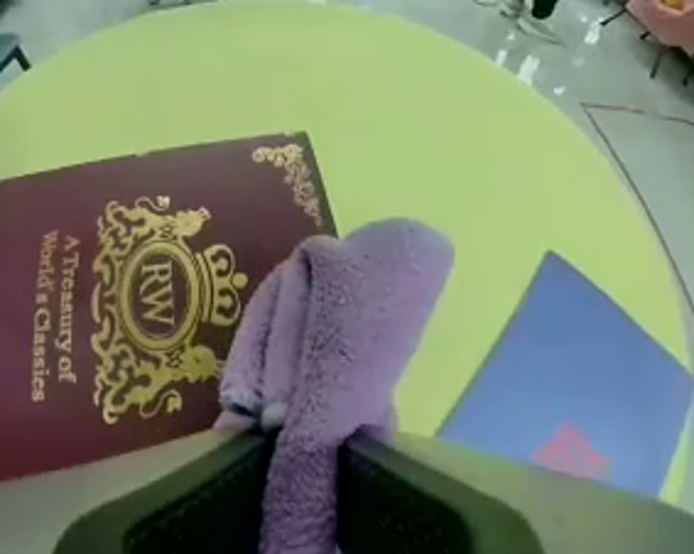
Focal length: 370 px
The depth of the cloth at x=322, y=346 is 10.4 centimetres.
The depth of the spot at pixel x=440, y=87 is 29.0 centimetres.
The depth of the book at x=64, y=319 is 12.8 centimetres.
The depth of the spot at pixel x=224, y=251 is 15.2 centimetres.
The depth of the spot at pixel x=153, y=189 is 15.7 centimetres.
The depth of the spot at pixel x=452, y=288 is 21.7 centimetres.
